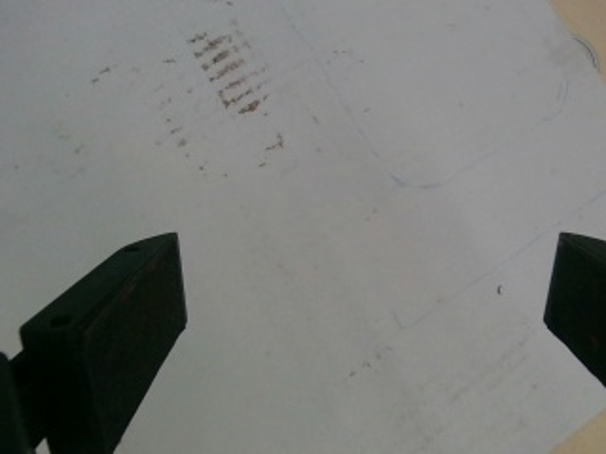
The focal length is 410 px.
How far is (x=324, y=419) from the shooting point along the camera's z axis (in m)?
0.27

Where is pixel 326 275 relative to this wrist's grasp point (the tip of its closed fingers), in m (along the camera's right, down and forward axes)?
(0.002, 0.027, 0.170)

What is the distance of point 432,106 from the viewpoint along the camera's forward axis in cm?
30.9

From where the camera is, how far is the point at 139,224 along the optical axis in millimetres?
279

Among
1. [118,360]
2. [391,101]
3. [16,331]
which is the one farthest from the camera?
[391,101]

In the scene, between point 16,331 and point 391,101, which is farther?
point 391,101

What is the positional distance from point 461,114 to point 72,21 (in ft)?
0.96

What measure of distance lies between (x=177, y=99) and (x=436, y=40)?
204mm

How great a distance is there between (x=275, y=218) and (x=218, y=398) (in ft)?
0.40

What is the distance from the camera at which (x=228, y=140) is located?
293 millimetres

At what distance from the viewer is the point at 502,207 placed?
298 millimetres

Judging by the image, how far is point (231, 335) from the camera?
0.27 m

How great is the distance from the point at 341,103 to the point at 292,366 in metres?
0.19

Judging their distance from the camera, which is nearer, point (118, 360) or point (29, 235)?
point (118, 360)

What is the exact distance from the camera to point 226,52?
30.5cm

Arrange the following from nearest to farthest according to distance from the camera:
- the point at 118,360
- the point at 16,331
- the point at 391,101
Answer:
the point at 118,360, the point at 16,331, the point at 391,101

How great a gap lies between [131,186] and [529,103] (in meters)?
0.30

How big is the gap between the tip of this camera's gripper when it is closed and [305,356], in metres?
0.18

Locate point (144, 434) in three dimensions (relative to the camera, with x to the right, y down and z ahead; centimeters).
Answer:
(-9.7, 12.8, 25.7)

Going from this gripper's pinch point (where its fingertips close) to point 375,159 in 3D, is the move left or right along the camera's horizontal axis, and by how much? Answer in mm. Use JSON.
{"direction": "right", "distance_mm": 38}

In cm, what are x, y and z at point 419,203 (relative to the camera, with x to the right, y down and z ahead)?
(8.5, -1.7, 29.5)

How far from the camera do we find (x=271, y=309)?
275 mm

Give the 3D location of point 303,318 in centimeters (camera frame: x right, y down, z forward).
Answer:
(0.1, 6.1, 27.5)

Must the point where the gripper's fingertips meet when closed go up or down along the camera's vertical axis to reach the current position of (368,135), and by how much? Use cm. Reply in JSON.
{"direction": "up", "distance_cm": 7.4}

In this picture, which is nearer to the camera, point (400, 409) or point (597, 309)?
point (597, 309)

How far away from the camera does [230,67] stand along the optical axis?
30.3cm

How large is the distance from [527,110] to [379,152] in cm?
12.7
